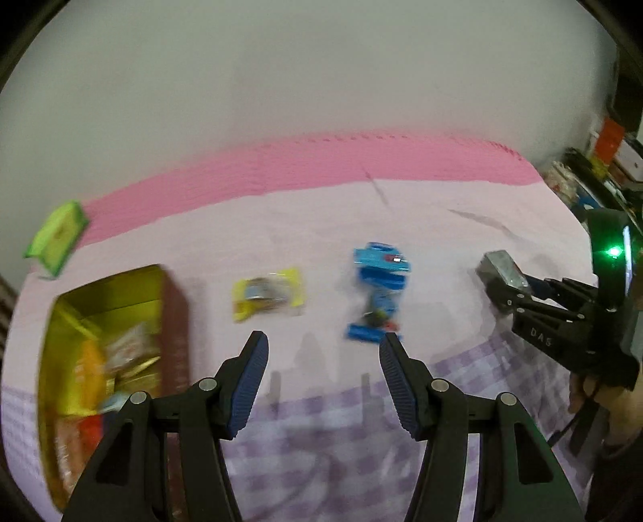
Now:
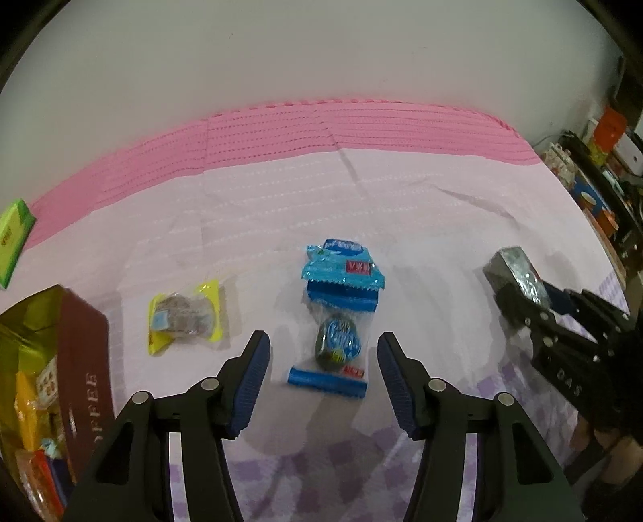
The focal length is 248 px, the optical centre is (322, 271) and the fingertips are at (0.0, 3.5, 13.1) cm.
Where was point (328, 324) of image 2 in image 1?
[374, 294]
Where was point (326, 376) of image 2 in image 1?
[373, 330]
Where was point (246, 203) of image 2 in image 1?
[304, 218]
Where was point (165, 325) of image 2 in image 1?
[258, 294]
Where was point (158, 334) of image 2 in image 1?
[248, 303]
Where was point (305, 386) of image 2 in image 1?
[358, 338]
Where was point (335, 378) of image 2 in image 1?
[379, 332]
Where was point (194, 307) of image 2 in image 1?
[276, 284]
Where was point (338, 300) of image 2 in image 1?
[379, 281]
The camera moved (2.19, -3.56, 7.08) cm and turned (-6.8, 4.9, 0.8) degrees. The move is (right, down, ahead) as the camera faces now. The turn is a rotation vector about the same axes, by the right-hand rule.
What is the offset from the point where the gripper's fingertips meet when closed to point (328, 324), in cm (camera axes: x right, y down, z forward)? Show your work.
In image 1: (374, 294)
Lens distortion: small
Corrected for the turn = (374, 294) rotated by (6.8, -4.9, -0.8) degrees = (352, 264)
Disparity in y = 264 - 324 = -60 px
Pixels from centre = 264 - 271 = -7 px
Depth = (focal length * move down - pixels from centre * move ahead) / disparity = (248 * (-3.56) - (-7) * 7.08) / (-60) = (-882.88 - (-49.56)) / (-60) = -833.32 / (-60) = 13.9 cm
Right of the camera = (x - centre x) * depth / focal length = (328 - 322) * 13.9 / 248 = 0.3 cm
Down from the camera = (y - centre y) * depth / focal length = (324 - 271) * 13.9 / 248 = 3.0 cm
Offset = (right, down, depth) - fingertips = (0.3, 3.0, 13.9) - (0.0, 3.5, 13.1) = (0.3, -0.5, 0.8) cm
Would closing now pinch that exact spot? maybe
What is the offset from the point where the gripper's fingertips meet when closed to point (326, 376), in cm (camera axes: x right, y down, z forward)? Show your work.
In image 1: (373, 330)
Lens distortion: small
Corrected for the turn = (373, 330) rotated by (6.8, -4.9, -0.8) degrees = (351, 298)
Disparity in y = 298 - 376 = -78 px
Pixels from centre = 298 - 271 = 27 px
Depth = (focal length * move down - pixels from centre * move ahead) / disparity = (248 * (-3.56) - 27 * 7.08) / (-78) = (-882.88 - 191.16) / (-78) = -1074.04 / (-78) = 13.8 cm
Right of the camera ~ 0.3 cm
Down from the camera ~ 6.2 cm
Offset = (right, down, depth) - fingertips = (0.3, 6.2, 13.8) - (0.0, 3.5, 13.1) = (0.3, 2.7, 0.7) cm
Would closing now pinch that exact spot? no
